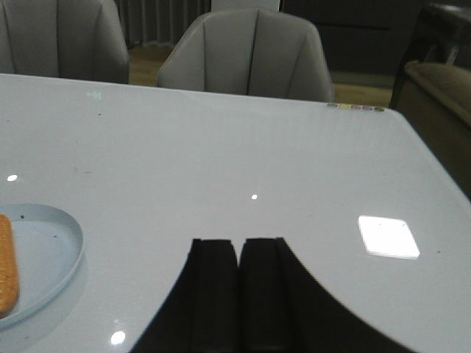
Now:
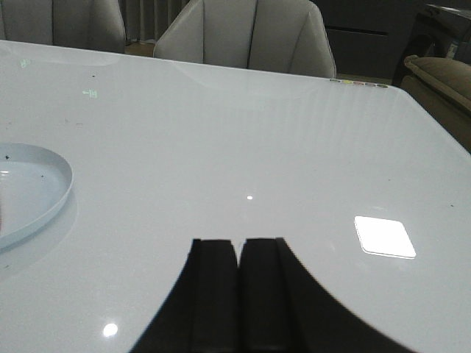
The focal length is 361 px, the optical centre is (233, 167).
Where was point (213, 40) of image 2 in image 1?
[213, 63]
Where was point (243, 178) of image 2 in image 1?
[243, 227]
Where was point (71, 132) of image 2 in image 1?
[80, 181]
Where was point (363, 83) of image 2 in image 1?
[361, 106]
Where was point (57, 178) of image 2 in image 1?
[69, 237]
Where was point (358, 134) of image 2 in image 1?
[354, 170]
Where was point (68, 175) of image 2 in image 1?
[80, 235]
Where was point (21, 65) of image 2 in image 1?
[29, 103]
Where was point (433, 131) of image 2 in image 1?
[428, 161]
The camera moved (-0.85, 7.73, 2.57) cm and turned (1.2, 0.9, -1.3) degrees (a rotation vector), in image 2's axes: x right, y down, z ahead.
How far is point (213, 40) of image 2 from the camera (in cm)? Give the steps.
Match in image 1: (213, 63)
Lens distortion: small
With the camera's turn undone = (213, 63) rotated by (-1.2, -0.9, 1.3) degrees = (210, 71)
Shift in y = 71 - 40 = 31 px
Pixels from centre = 71 - 167 = -96 px
Depth = (focal length · move down - pixels from centre · move ahead) / shift = (361 · 7.73 - (-96) · 2.57) / 31 = (2790.53 - (-246.72)) / 31 = 3037.25 / 31 = 98.0 cm
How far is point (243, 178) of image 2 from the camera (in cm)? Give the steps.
Match in image 1: (243, 227)
Lens distortion: small
With the camera's turn undone = (243, 227) rotated by (-1.2, -0.9, 1.3) degrees = (236, 235)
Shift in y = 235 - 178 = 57 px
Pixels from centre = 235 - 167 = 68 px
Depth = (focal length · move down - pixels from centre · move ahead) / shift = (361 · 7.73 - 68 · 2.57) / 57 = (2790.53 - 174.76) / 57 = 2615.77 / 57 = 45.9 cm
